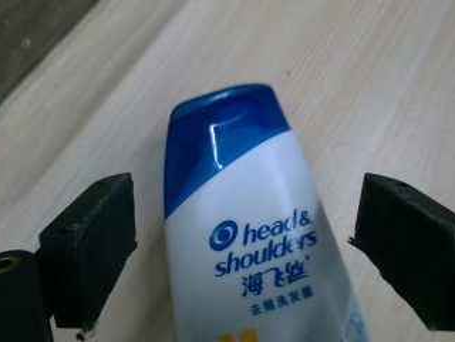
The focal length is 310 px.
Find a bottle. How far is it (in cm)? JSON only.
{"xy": [262, 288], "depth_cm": 9.0}
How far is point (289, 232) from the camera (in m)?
0.092
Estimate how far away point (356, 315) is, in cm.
9.4
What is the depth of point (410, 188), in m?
0.083
